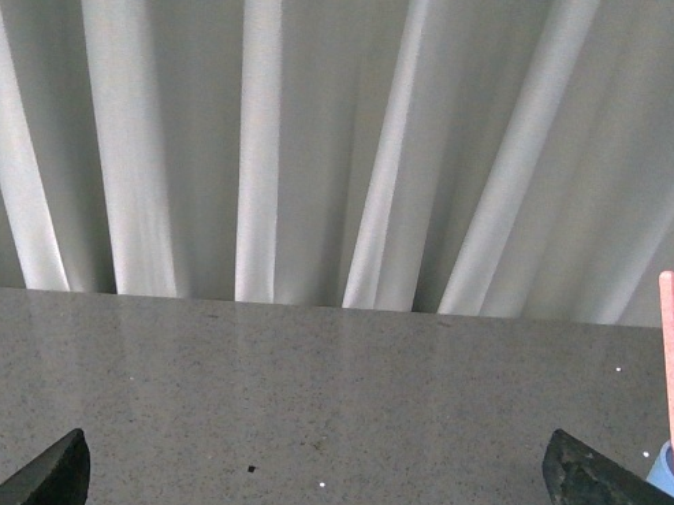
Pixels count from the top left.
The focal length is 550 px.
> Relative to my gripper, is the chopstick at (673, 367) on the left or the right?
right
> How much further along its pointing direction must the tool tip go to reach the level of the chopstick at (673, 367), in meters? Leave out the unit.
0.179
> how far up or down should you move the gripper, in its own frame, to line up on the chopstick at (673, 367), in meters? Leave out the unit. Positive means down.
0.100
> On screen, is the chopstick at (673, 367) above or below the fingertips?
above
